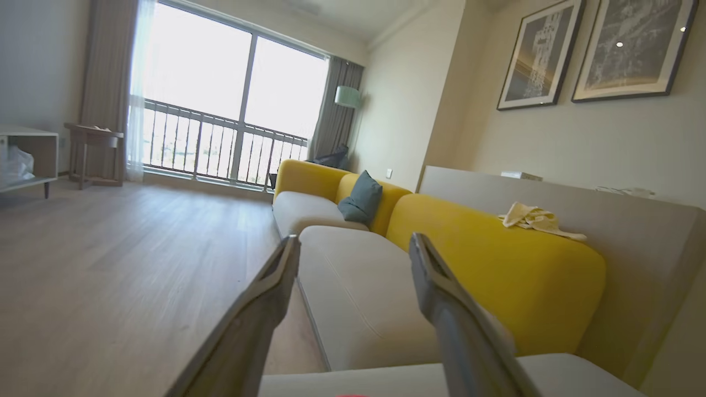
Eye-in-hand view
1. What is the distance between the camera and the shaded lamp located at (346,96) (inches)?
Around 129.7 in.
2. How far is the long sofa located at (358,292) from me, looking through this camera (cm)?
Close to 89.7 cm.
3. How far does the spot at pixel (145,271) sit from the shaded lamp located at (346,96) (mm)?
Estimated: 2698 mm.
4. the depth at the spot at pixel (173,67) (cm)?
Maybe 299.7 cm.
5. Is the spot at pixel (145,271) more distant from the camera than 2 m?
Nope
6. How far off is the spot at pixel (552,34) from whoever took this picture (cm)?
The spot at pixel (552,34) sits about 155.2 cm away.
